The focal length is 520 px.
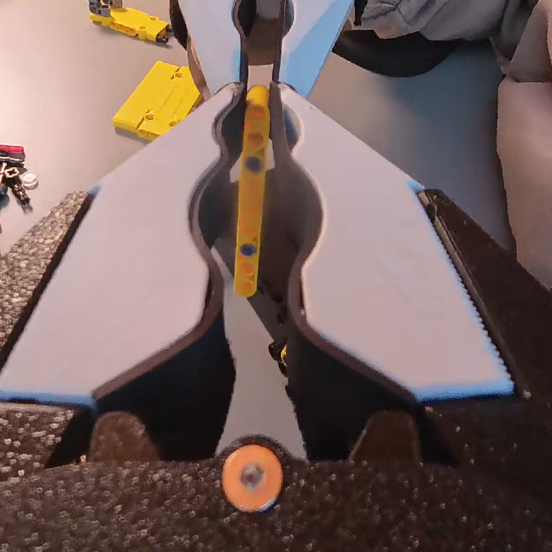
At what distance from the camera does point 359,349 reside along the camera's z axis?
0.242 ft

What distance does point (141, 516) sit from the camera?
2.22 inches

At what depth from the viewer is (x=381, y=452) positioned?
0.064 meters

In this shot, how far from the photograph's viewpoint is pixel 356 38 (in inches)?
15.02

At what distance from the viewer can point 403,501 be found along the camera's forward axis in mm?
58

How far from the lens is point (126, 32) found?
36.4cm

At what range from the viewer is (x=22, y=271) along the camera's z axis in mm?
82

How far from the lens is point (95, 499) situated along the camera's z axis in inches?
2.24
